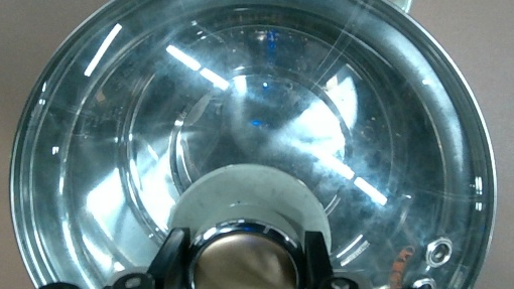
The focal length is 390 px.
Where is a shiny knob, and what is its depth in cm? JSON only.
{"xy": [245, 272], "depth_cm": 14.0}
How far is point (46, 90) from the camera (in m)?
0.180
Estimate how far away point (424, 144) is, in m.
0.199
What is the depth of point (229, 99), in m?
0.238
